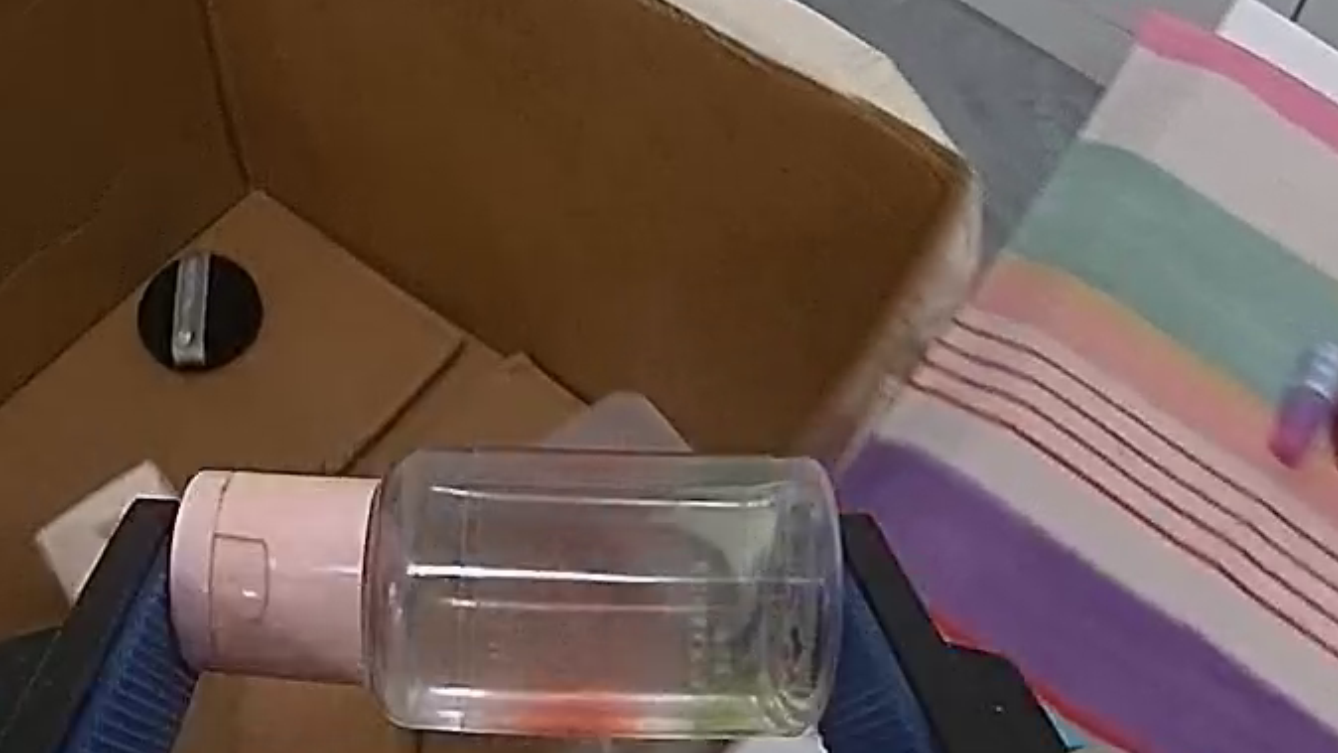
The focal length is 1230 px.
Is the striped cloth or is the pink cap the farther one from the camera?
The striped cloth
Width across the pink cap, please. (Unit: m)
0.018 metres
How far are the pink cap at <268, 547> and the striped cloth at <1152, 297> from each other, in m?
0.440 metres
